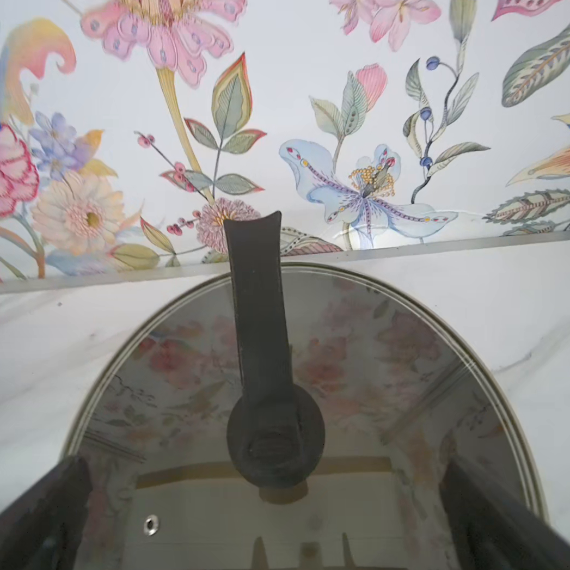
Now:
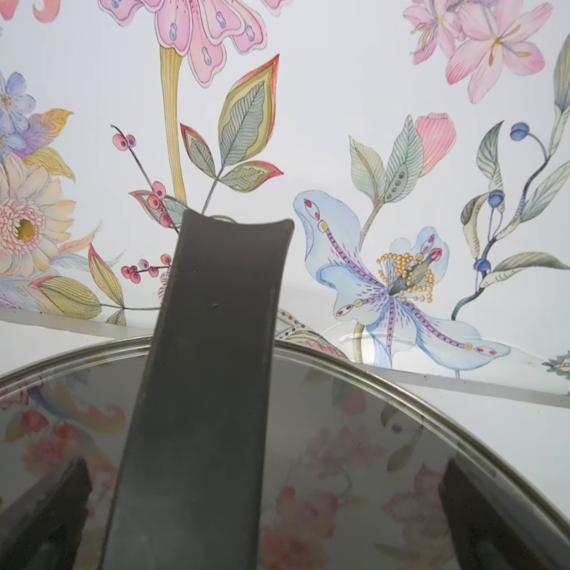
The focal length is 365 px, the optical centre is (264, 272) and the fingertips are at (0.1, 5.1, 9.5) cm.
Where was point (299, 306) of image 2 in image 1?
[300, 221]
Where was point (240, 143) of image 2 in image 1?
[230, 120]
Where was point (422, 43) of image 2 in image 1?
[348, 19]
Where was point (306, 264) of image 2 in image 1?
[298, 192]
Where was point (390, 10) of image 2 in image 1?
[318, 1]
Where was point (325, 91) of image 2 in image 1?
[284, 69]
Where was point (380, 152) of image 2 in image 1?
[334, 102]
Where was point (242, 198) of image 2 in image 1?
[241, 158]
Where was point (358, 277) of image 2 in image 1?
[338, 191]
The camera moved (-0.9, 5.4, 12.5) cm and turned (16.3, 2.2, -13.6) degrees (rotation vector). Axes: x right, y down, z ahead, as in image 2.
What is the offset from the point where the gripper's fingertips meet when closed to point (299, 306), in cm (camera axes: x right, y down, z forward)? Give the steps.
Match in image 1: (300, 221)
Lens distortion: small, but non-square pixels can throw off triangulation
Estimated depth ≈ 35.6 cm
Right of the camera ≈ 3.5 cm
Down from the camera ≈ 3.1 cm
From the fingertips = (right, down, depth) − fingertips = (3.5, 3.1, 35.6) − (0.1, 5.1, 9.5) = (3.4, -2.0, 26.1) cm
If I closed now, would that point be between the fingertips? no
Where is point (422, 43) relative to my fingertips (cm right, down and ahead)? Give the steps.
Match in image 1: (348, 19)
Lens distortion: small
Corrected for the turn = (348, 19) rotated by (-16.3, -2.2, 13.6) degrees = (362, 172)
Shift in y = 172 − 43 = 129 px
Pixels from centre = 172 − 272 = -100 px
Depth = (focal length × move down − pixels from centre × move ahead) ÷ shift = (365 × 5.4 − (-100) × 12.5) ÷ 129 = (1971 − (-1250)) ÷ 129 = 3221 ÷ 129 = 25.0 cm
Right of the camera ≈ 10.9 cm
Down from the camera ≈ -14.6 cm
From the fingertips = (right, down, depth) − fingertips = (10.9, -14.6, 25.0) − (0.1, 5.1, 9.5) = (10.8, -19.7, 15.5) cm
If I closed now, would that point be between the fingertips? no
